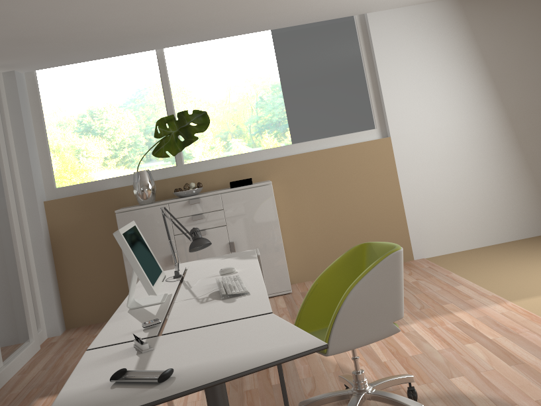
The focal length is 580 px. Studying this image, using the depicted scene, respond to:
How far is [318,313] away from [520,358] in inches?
47.7

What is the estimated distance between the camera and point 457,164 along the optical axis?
20.2 ft

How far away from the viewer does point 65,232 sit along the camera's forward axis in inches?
233

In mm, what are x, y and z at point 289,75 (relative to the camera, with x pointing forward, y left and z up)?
(6069, -197, 1344)

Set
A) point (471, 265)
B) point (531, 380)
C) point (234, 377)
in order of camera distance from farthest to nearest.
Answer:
point (471, 265)
point (531, 380)
point (234, 377)

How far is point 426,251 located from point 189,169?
261cm

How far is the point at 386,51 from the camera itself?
6.01 metres

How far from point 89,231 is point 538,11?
5.24 metres

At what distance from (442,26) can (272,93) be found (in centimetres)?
193

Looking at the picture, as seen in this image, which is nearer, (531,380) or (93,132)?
(531,380)

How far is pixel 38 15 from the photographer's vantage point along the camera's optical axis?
13.1 ft

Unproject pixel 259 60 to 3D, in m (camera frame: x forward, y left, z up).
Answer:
(6.03, 0.12, 1.50)

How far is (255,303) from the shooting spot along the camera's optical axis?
2.79m

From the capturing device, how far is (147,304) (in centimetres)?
314

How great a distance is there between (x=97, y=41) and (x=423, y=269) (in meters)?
3.71

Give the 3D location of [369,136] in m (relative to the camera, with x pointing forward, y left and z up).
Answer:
(6.15, -1.05, 0.71)

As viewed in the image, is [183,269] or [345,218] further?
[345,218]

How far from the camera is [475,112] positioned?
20.1 ft

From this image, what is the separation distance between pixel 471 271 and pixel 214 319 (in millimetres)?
3419

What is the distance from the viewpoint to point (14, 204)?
531 cm

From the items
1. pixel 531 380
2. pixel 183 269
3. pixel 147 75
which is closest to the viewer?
pixel 531 380

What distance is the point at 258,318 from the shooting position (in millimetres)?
2513

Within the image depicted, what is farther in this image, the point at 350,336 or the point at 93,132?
the point at 93,132
